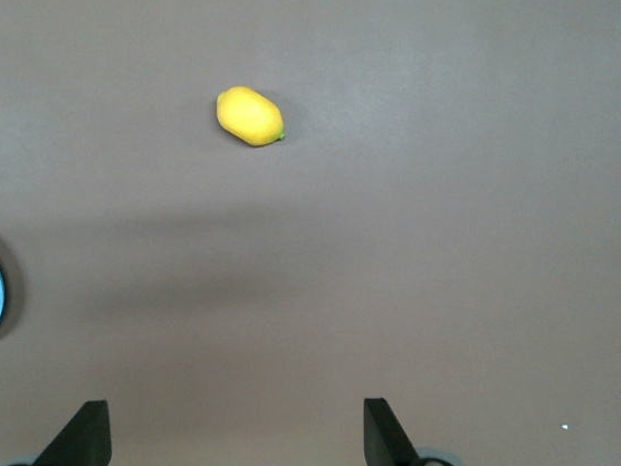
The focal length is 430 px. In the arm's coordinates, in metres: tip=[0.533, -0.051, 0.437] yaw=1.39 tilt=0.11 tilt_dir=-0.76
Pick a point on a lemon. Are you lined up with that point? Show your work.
Lemon: pixel (247, 114)
Going straight down, the gripper lands at: (274, 225)
Gap right in the picture ≈ -0.030 m
Gap up in the picture ≈ 0.142 m
Picture right, in the arm's axes = (cos(yaw), sin(yaw)) = (cos(1.39), sin(1.39)) = (0.180, 0.984)
Picture up, in the arm's axes = (-sin(yaw), cos(yaw)) = (-0.984, 0.180)
Move = gap right × picture right + gap up × picture up = -0.030 × (0.180, 0.984) + 0.142 × (-0.984, 0.180) = (-0.145, -0.004) m
Goal = tip + move = (0.533, -0.051) + (-0.145, -0.004) = (0.388, -0.055) m
Length of the move = √((-0.145)² + (-0.004)²) = 0.145 m
Lined up (within 0.02 m)? 0.145 ≥ 0.02, so no
